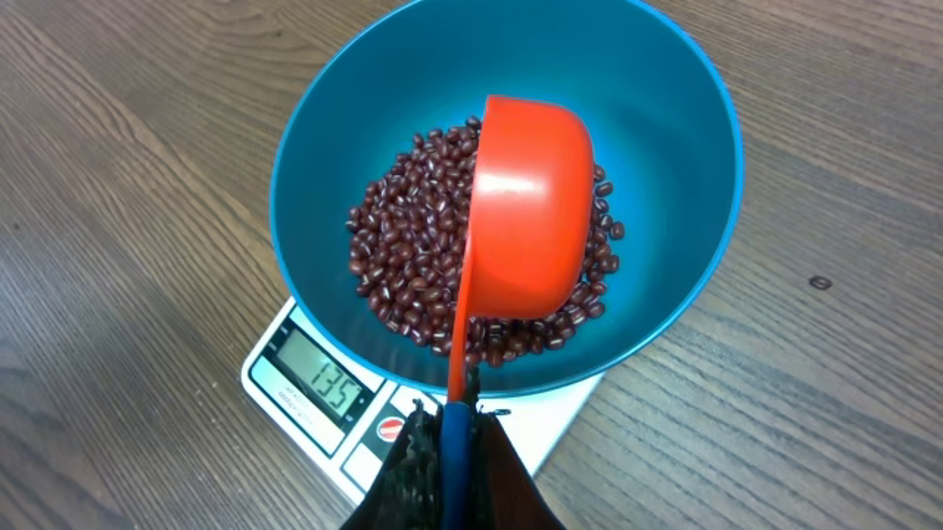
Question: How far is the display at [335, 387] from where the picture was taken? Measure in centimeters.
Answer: 24.3 cm.

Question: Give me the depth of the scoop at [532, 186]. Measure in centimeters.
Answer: 12.2 cm.

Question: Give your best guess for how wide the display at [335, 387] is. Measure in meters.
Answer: 0.019 m.

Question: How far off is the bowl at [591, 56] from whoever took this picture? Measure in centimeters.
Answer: 20.8 cm.

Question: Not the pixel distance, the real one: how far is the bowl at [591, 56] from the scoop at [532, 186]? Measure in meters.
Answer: 0.118 m.

